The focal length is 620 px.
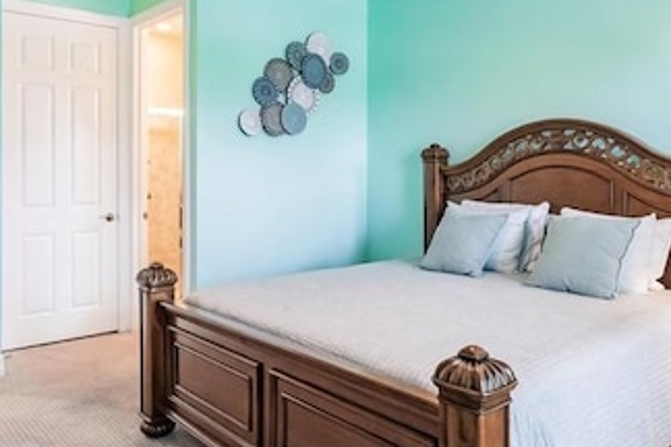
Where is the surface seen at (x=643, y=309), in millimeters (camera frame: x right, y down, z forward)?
(1272, 346, 2607)

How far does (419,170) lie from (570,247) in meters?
1.80

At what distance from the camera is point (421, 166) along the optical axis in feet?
15.1

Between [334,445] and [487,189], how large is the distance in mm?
2350

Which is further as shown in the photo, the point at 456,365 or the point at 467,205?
the point at 467,205

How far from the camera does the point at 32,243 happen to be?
4.43 m

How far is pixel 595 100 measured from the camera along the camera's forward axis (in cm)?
357

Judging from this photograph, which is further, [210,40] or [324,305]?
[210,40]

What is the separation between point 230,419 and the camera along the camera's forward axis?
2.61m

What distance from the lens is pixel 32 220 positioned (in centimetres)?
441

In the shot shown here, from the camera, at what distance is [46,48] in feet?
14.3

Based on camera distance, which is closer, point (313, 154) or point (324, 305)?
point (324, 305)

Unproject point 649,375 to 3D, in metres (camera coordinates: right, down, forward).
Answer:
(1.11, 0.53, 2.24)

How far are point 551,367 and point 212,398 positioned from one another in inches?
58.0

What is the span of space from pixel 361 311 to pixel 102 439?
146 centimetres

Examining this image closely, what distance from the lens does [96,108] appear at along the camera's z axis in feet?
15.2

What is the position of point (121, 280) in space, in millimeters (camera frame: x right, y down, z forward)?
(-1689, 432, 4882)

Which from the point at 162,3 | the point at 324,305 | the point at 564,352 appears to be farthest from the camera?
the point at 162,3

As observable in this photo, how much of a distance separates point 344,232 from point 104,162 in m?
1.94

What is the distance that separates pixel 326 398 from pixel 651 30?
8.80ft

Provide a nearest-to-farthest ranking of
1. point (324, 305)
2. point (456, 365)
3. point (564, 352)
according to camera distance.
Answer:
point (456, 365)
point (564, 352)
point (324, 305)

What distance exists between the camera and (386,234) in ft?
16.1

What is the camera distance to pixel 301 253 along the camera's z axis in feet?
15.0
